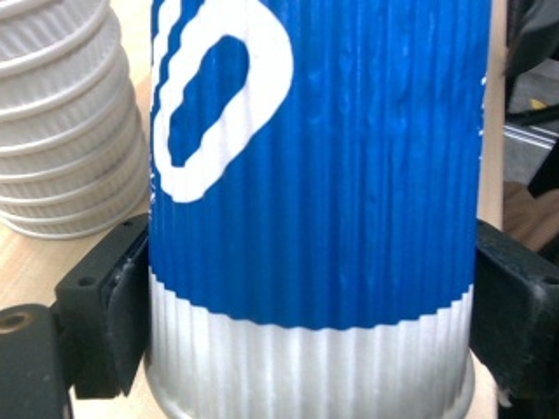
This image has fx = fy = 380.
[request] is the camera less than 2 cm away from the held cup at pixel 311,201
Return JSON.
[reply] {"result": false}
[request] Report the depth value at the spot at pixel 456,42. Report lengths in centimeters. Return JSON.
[reply] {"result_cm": 5.5}
[request] Camera-to-spot at pixel 131,243 range, in centimeters? Return JSON.
[reply] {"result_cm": 8.0}
[request] How far into the scene is the spot at pixel 166,292, counting from the camera, in centimeters? Return JSON.
[reply] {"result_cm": 6.3}
